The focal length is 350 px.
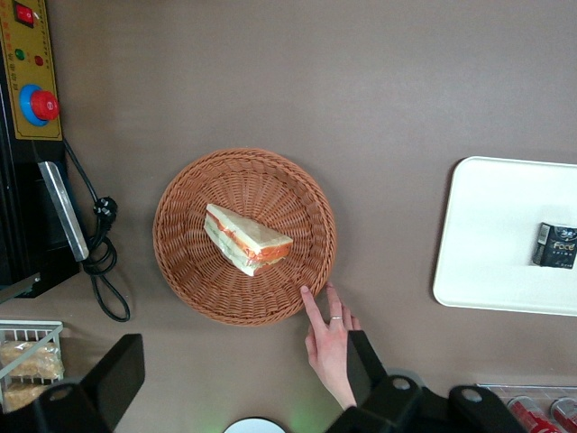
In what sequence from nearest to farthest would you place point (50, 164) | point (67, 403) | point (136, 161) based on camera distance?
point (67, 403)
point (50, 164)
point (136, 161)

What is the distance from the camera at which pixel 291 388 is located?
67.2 cm

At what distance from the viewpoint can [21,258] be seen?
0.489m

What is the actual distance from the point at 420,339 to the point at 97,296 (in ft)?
1.961

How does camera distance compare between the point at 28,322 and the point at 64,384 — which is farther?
the point at 28,322

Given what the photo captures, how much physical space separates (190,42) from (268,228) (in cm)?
31.9

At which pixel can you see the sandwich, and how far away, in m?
(245, 240), 0.503 m

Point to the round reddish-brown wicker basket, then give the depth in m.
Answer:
(181, 262), 0.597 m

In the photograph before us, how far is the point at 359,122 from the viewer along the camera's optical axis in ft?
1.869

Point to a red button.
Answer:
(36, 100)

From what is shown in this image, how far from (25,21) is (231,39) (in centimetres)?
28.2

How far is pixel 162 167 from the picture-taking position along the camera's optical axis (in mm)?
591

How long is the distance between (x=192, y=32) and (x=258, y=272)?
1.320 ft

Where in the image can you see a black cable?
[104, 262]

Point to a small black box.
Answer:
(554, 246)

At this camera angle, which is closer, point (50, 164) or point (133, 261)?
point (50, 164)

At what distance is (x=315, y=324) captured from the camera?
1.793 feet

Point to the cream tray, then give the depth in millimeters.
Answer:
(487, 234), 601 millimeters

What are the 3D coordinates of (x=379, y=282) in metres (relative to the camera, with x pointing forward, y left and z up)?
(0.625, -0.158, -0.110)

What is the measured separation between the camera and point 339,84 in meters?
0.558

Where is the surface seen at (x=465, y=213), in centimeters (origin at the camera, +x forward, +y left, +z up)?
(59.4, -29.8, 1.3)

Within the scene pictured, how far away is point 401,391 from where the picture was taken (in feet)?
0.335

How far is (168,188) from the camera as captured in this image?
21.54 inches
